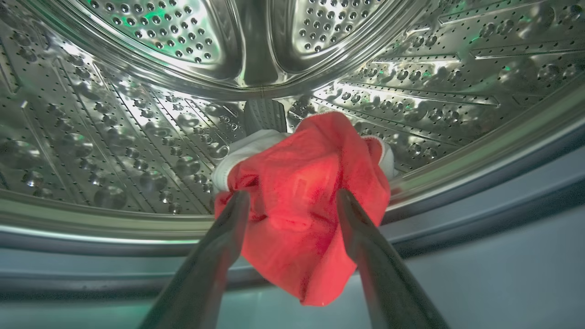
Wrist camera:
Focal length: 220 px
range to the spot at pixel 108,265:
5.6 inches
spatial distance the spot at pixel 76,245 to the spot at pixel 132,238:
1.3 inches
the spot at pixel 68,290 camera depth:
5.0 inches
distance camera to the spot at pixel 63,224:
5.7 inches
